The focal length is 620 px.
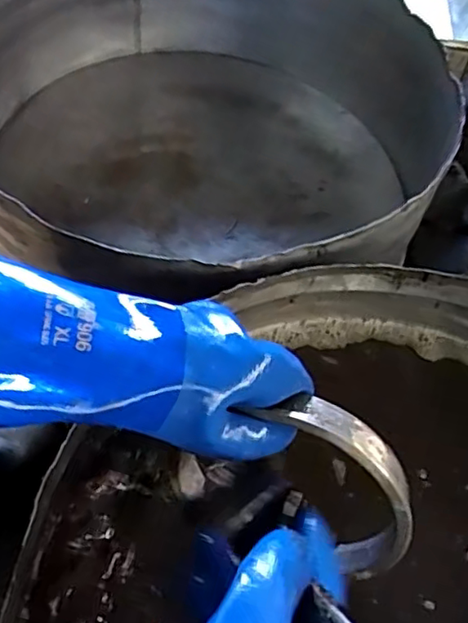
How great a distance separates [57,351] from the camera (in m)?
0.341

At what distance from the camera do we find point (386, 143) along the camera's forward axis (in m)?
0.908

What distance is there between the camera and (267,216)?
836 millimetres

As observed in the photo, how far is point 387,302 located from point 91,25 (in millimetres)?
629

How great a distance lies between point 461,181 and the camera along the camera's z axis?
3.449 feet

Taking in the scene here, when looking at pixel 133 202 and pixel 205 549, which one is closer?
pixel 205 549

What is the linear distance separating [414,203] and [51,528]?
44.0 centimetres

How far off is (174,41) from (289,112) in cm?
22.3

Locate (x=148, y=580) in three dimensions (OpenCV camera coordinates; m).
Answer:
(-0.065, 0.204, 0.460)

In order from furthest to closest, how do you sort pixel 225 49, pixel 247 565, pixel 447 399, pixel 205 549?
pixel 225 49, pixel 447 399, pixel 205 549, pixel 247 565

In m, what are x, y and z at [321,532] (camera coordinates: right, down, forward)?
(0.054, 0.137, 0.382)

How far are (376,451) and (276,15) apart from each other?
0.771 meters

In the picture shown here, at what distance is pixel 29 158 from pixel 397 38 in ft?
1.700

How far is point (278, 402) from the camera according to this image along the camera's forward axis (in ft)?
1.306

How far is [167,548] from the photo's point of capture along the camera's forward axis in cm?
47.2

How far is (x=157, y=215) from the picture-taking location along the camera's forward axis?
32.75 inches

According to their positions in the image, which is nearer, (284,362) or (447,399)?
(284,362)

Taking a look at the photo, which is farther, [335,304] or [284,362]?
[335,304]

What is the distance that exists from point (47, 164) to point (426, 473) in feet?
2.070

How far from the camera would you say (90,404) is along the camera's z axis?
1.110 ft

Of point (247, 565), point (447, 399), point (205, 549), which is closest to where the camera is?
point (247, 565)

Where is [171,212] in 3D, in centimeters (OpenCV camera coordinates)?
(-8.4, -13.3, 83.4)

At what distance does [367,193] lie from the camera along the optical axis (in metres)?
0.866
